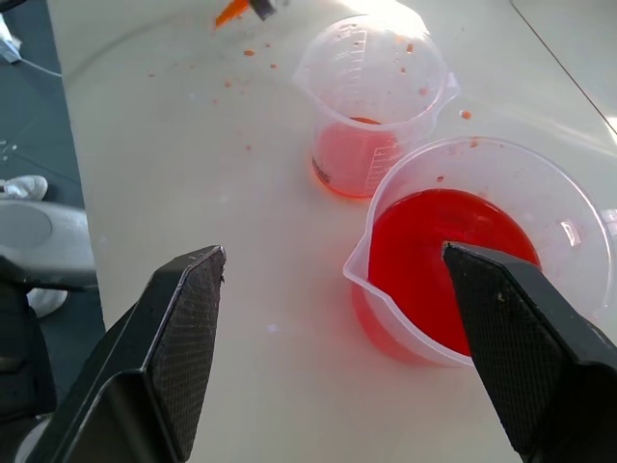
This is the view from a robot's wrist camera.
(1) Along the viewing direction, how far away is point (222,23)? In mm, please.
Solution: 318 millimeters
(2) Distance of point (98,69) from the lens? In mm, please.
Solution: 301 millimeters
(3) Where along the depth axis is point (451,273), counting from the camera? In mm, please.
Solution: 101 millimeters
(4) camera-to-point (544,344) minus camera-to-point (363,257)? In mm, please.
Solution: -85 millimeters
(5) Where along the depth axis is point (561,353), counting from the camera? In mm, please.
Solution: 58 millimeters
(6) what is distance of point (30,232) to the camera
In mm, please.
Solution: 393 millimeters
